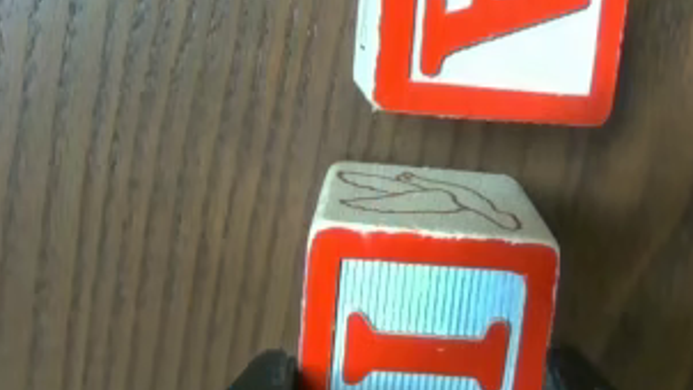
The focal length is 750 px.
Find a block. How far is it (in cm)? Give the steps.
Position in the image: (430, 248)
Endpoints: (304, 302), (549, 324)
Size in pixels = sqrt((549 - 304)^2 + (324 - 302)^2) = 246 px
True size ≈ 2.9 cm
Distance = focal length * true size / size in pixels = 750 * 2.9 / 246 = 8.8 cm
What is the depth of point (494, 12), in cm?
8.8
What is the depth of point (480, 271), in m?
0.088
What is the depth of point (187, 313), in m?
0.120
